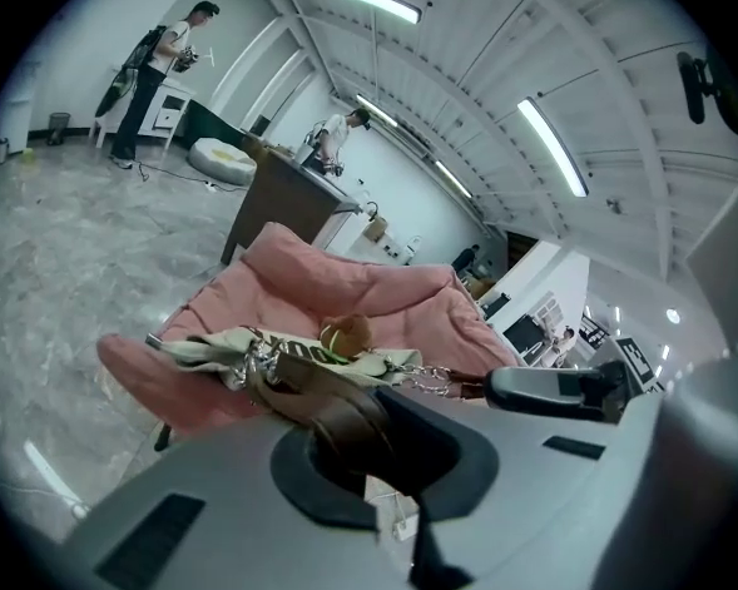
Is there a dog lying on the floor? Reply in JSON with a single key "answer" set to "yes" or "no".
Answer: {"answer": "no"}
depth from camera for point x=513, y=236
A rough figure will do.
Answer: Around 13 feet.
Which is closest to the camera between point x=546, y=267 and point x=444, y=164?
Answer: Point x=546, y=267.
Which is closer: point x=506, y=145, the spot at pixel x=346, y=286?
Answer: The spot at pixel x=346, y=286 is nearer.
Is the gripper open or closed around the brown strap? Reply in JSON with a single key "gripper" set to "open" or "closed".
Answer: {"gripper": "closed"}
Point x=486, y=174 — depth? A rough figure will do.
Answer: I'd say 10 feet.
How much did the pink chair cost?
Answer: Can't tell from the photo.
